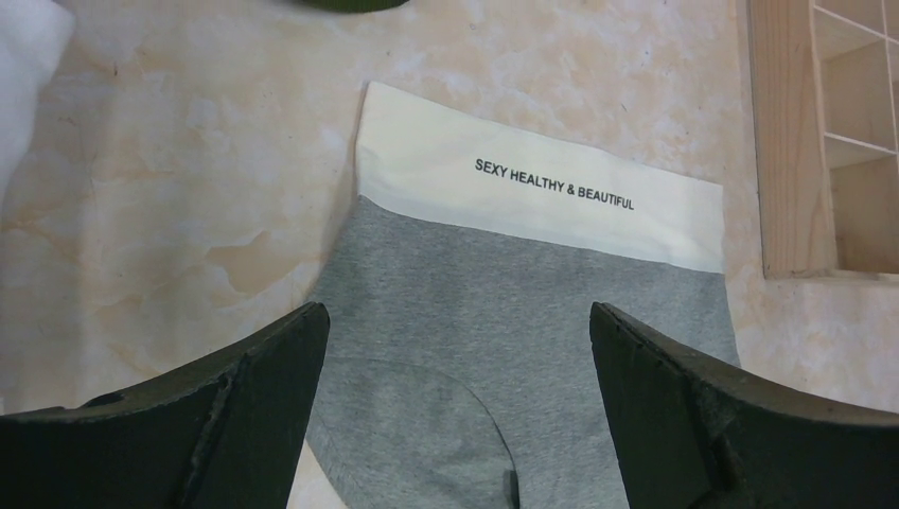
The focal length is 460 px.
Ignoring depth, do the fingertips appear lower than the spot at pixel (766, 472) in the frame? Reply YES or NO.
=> NO.
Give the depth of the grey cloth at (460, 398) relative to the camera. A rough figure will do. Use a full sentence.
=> The grey cloth at (460, 398) appears at a camera distance of 27 cm.
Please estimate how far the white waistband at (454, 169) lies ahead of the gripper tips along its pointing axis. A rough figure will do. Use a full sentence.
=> Moving straight along its axis, the tool tip reaches the level of the white waistband at (454, 169) after 14 cm.
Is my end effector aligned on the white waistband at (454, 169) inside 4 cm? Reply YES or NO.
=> NO
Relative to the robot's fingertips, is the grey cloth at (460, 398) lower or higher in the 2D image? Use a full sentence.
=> In the 2D image, the grey cloth at (460, 398) appears lower than the robot's fingertips.
